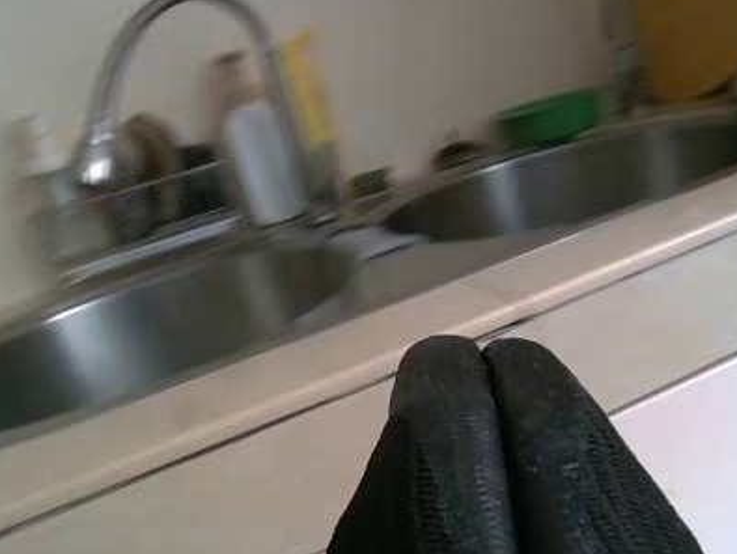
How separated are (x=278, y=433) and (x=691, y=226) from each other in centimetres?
24.4

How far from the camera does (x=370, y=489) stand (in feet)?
0.226

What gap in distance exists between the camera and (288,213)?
81.4cm

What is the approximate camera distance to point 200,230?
0.782 m

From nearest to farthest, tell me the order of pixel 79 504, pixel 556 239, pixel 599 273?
pixel 79 504, pixel 599 273, pixel 556 239

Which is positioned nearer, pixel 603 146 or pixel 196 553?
pixel 196 553

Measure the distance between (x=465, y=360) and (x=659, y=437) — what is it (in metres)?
0.369

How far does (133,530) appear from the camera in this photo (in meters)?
0.332

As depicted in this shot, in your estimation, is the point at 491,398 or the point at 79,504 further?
the point at 79,504

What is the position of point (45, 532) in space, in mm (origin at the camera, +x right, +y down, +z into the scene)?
(-135, 107, 322)

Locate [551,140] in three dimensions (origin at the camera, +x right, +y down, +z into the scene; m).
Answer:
(0.207, -0.155, 0.845)

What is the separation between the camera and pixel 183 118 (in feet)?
2.699

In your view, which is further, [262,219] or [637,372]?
[262,219]

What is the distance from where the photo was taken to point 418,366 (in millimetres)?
85

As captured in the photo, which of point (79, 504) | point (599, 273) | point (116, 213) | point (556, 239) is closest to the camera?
point (79, 504)

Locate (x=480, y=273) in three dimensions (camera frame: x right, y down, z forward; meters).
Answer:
(0.063, -0.002, 0.427)

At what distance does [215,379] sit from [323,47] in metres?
0.554

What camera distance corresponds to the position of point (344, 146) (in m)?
0.872

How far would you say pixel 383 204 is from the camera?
2.622 ft

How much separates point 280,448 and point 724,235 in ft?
0.857

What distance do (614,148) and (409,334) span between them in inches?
20.79

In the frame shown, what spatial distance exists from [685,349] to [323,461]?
20.9 cm

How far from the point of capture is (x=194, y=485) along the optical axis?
33.6 centimetres
